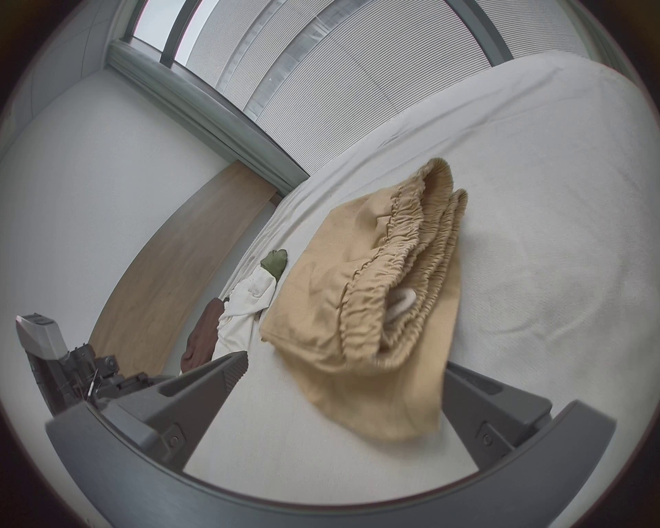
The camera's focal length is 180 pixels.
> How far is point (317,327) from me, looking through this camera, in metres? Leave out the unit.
0.101
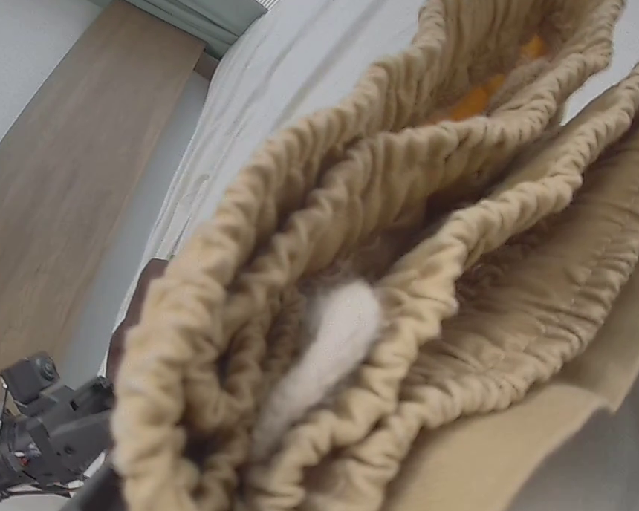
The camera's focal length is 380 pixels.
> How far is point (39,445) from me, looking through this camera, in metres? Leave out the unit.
0.208
